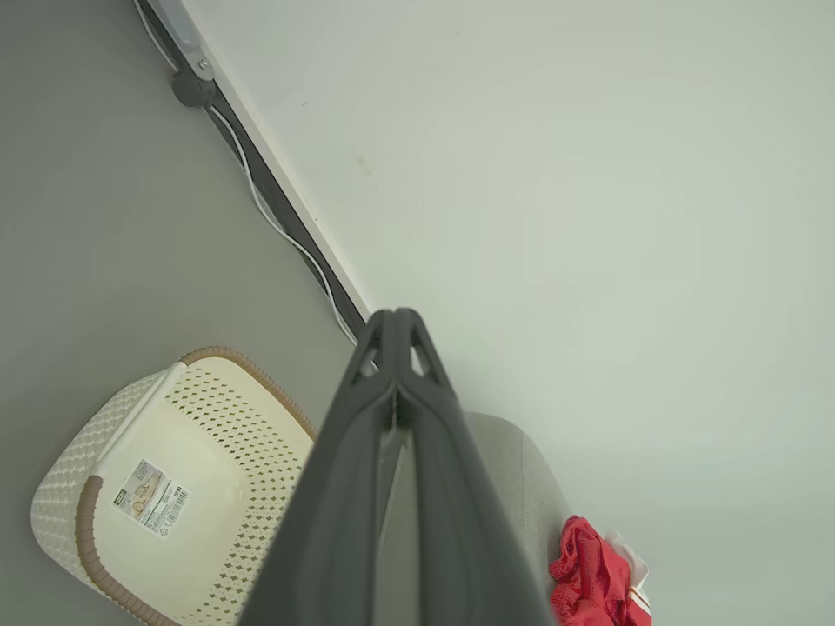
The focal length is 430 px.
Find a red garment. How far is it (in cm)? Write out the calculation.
Pixel: (590, 572)
Opposite edges: (549, 570), (630, 570)
Apparent span = 630 − 549 = 81 px
Actual span ≈ 10.1 cm
Distance = focal length × actual span / apparent span = 430 × 10.1 / 81 = 53.6 cm
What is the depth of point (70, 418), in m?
0.384
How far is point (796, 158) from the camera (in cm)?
47.9
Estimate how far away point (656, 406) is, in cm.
76.3
